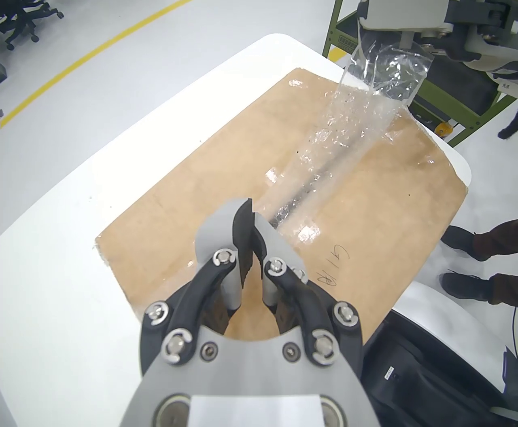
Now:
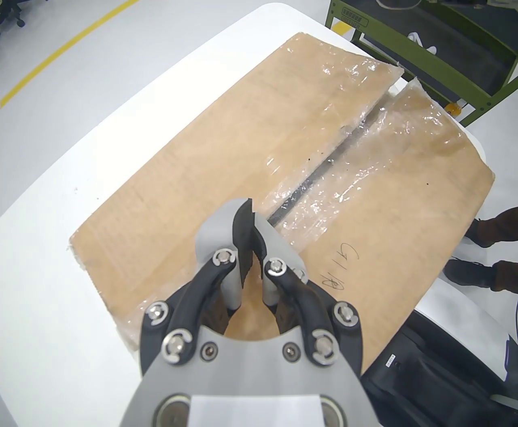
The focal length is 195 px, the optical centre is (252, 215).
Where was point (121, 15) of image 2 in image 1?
[132, 36]
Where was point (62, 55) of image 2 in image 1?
[74, 70]
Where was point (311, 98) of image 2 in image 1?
[307, 122]
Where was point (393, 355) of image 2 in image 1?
[392, 367]
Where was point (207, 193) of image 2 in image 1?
[218, 200]
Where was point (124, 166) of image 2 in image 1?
[136, 177]
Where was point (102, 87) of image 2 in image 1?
[112, 103]
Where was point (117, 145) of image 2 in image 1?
[130, 157]
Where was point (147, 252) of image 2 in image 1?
[164, 250]
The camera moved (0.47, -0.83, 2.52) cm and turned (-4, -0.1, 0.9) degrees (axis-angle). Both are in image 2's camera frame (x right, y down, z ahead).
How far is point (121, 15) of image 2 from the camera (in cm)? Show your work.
Match in image 1: (132, 36)
Lens distortion: too large to triangulate
Depth by eye ~ 134.5 cm
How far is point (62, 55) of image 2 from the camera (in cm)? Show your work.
Match in image 1: (74, 70)
Lens distortion: too large to triangulate
Depth by eye ~ 128.4 cm
